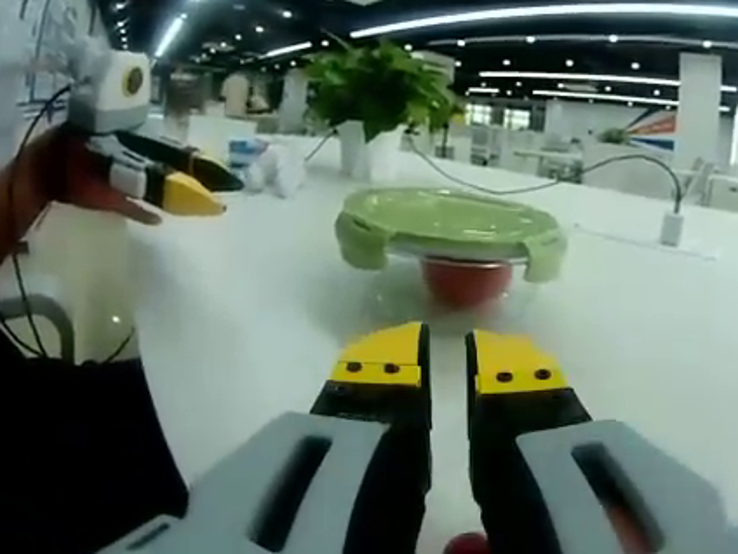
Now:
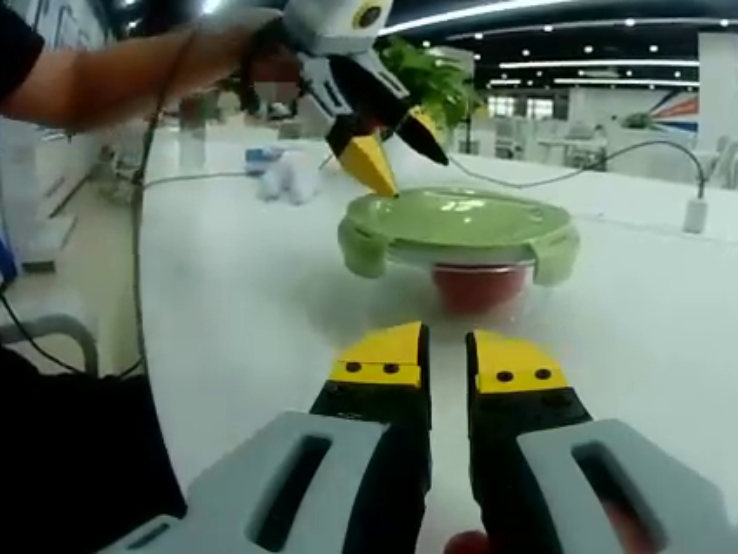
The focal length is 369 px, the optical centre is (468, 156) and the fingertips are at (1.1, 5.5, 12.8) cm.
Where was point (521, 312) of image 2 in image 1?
[508, 311]
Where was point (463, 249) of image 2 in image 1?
[460, 245]
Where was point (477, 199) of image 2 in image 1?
[466, 200]
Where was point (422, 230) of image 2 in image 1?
[420, 225]
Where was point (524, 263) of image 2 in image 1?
[516, 261]
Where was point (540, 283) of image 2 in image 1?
[530, 281]
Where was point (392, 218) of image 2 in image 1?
[390, 213]
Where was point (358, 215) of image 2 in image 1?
[356, 208]
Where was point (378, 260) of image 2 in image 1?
[378, 253]
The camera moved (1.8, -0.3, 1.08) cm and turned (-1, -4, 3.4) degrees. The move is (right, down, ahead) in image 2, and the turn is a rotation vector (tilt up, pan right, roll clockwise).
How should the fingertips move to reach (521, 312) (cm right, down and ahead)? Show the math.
Match in image 1: (508, 311)
Lens distortion: small
Without the rotation = (508, 311) rotated by (1, 4, -3.4) degrees = (543, 302)
Disparity in x = 543 - 521 = 22 px
Pixels from centre = 543 - 468 = 75 px
Depth = (focal length * move right - pixels from centre * move ahead) / disparity = (369 * 1.8 - 75 * 1.08) / 22 = (664.2 - 81) / 22 = 583.2 / 22 = 26.5 cm
Right of the camera: about 4.1 cm
Down from the camera: about 12.1 cm
From the fingertips = (right, down, depth) - fingertips = (4.1, 12.1, 26.5) - (1.1, 5.5, 12.8) = (3.0, 6.6, 13.7) cm
Would the fingertips close on that exact spot? no
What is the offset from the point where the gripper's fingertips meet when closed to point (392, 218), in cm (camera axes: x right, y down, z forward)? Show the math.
Match in image 1: (390, 213)
Lens distortion: small
Without the rotation = (390, 213) rotated by (1, 4, -3.4) degrees = (420, 209)
Disparity in x = 420 - 392 = 28 px
Pixels from centre = 420 - 468 = -48 px
Depth = (focal length * move right - pixels from centre * move ahead) / disparity = (369 * 1.8 - (-48) * 1.08) / 28 = (664.2 - (-51.84)) / 28 = 716.04 / 28 = 25.6 cm
Right of the camera: about -5.4 cm
Down from the camera: about 4.5 cm
From the fingertips = (right, down, depth) - fingertips = (-5.4, 4.5, 25.6) - (1.1, 5.5, 12.8) = (-6.5, -1.0, 12.8) cm
Would the fingertips close on that exact spot? no
